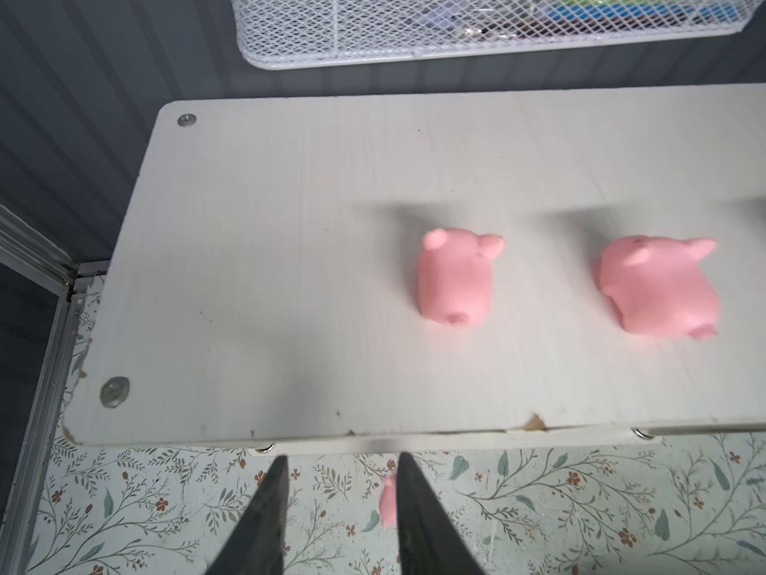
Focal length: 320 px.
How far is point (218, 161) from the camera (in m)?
0.193
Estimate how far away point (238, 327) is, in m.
0.148
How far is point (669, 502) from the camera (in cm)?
41.3
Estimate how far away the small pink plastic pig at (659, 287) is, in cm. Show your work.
True size ≈ 3.9 cm
Edges: (658, 336), (662, 237)
Size in the image = sqrt((662 - 658)^2 + (336 - 237)^2) = 99 px
Distance = focal length * true size / size in the image = 320 * 3.9 / 99 = 12.6 cm
